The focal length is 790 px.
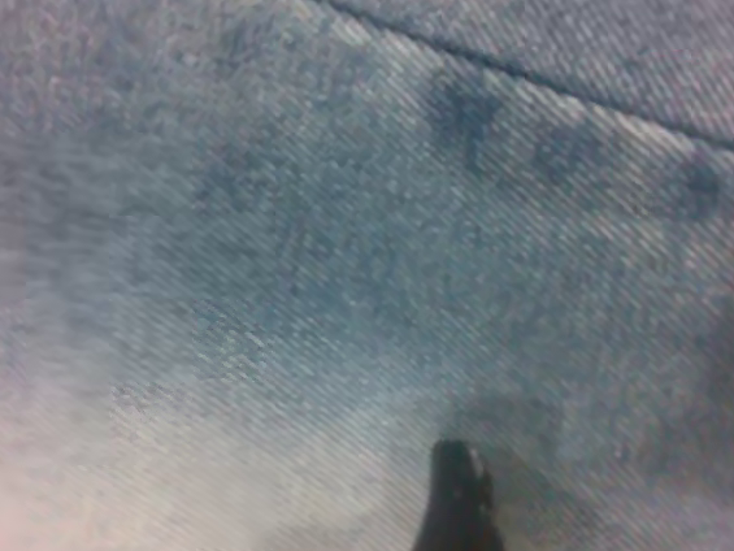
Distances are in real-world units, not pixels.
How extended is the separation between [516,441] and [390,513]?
2.3 cm

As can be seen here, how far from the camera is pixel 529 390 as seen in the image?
119 mm

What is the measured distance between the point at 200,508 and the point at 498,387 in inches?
2.07

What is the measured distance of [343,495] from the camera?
12.6 centimetres

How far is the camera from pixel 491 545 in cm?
9.3

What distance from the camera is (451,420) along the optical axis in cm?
12.1

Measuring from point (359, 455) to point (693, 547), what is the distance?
0.170ft

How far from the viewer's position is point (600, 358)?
0.383 feet

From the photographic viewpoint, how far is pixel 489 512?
0.328 feet

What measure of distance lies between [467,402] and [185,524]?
0.168 ft

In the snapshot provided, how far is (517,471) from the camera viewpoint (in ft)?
0.398

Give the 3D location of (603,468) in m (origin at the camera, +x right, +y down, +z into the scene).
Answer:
(0.035, 0.029, 0.119)

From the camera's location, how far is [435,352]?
119mm

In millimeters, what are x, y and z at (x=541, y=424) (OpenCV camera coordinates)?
(26, 22, 119)

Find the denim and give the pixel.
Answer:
(333,254)
